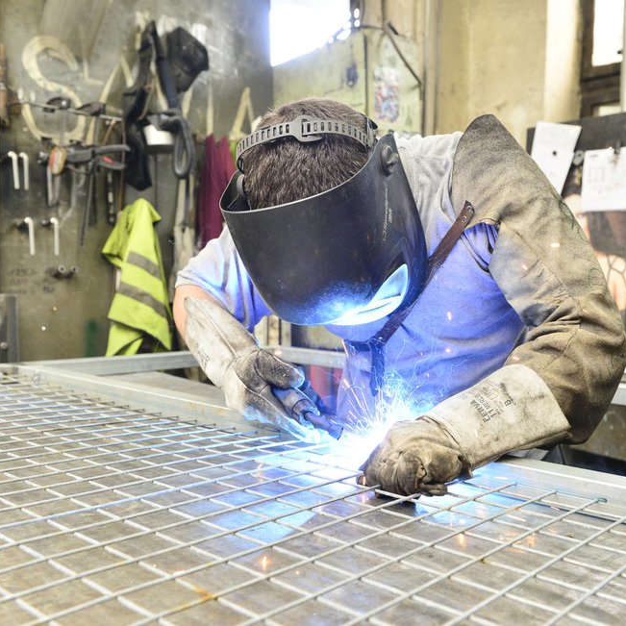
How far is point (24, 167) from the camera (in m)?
3.930
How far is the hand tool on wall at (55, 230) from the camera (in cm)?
406.6
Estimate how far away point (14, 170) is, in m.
3.877
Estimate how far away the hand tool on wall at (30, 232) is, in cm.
399.2
